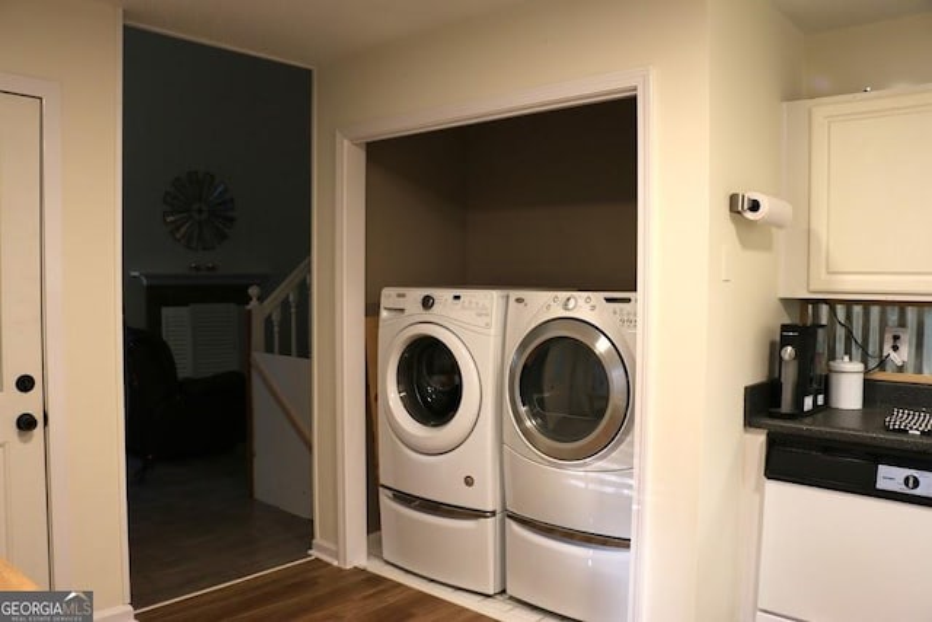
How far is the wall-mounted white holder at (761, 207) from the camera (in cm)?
253.5
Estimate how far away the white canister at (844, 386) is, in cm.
287.5
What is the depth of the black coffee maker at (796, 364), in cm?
269.8
